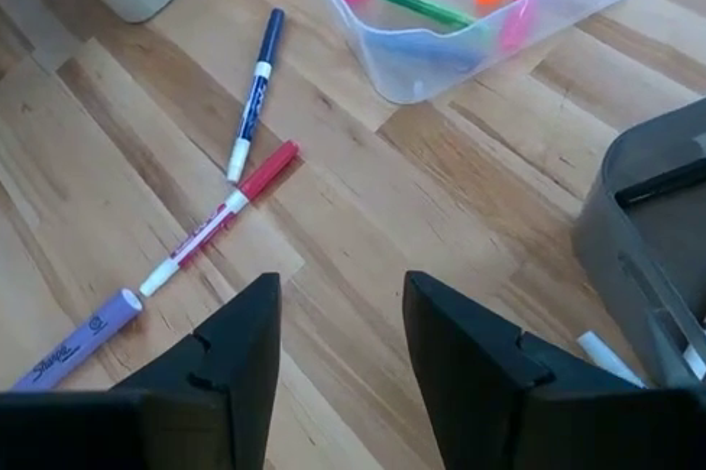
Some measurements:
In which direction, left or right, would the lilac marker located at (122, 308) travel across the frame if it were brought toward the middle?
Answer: right
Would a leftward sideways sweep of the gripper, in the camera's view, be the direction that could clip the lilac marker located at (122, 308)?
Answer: yes
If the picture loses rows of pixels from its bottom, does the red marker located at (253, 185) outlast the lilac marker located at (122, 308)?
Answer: yes
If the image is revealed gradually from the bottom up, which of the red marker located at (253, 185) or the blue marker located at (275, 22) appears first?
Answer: the red marker
